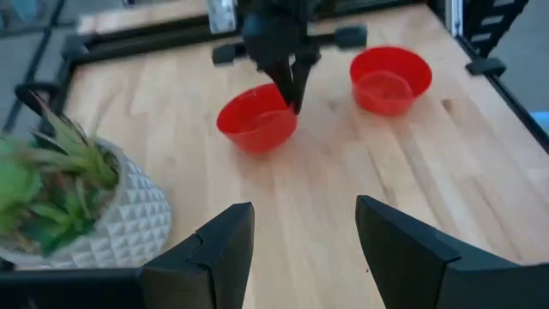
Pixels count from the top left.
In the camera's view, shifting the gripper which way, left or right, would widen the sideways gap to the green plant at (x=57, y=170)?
right

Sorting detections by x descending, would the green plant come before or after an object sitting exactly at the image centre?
after

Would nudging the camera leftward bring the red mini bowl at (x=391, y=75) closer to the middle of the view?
no

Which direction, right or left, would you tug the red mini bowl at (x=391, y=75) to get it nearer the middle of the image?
left

